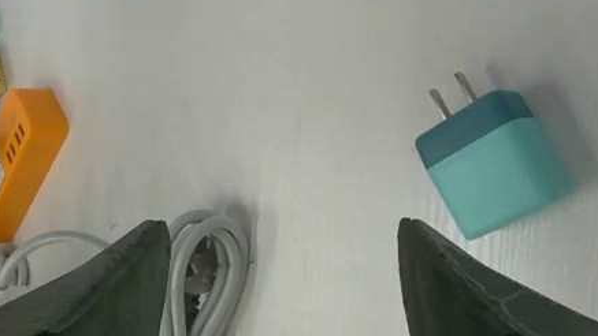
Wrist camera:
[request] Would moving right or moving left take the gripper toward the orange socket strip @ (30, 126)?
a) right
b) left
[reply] b
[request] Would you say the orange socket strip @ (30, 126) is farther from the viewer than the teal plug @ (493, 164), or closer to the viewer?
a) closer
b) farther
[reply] b
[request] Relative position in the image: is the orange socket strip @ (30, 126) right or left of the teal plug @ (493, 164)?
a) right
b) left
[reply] b
